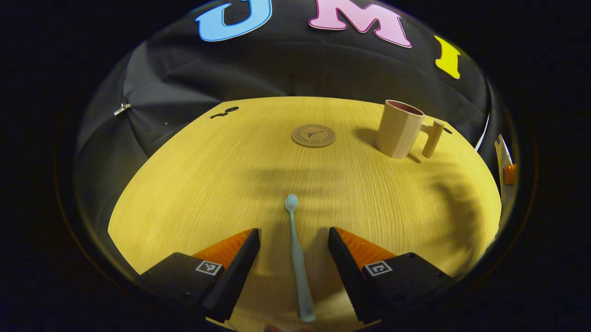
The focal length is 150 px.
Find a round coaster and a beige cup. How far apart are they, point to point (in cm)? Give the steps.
Round coaster: at (312, 135), depth ≈ 29.9 cm
Beige cup: at (403, 118), depth ≈ 17.3 cm
Gap across the image ≈ 13.4 cm
Depth gap = 29.9 - 17.3 = 12.6 cm
Straight-line distance = √(gap across the image² + depth gap²) = √(13.4² + 12.6²) = 18.4 cm
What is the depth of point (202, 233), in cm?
15.0
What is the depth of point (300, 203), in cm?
18.3
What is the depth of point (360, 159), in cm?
23.8
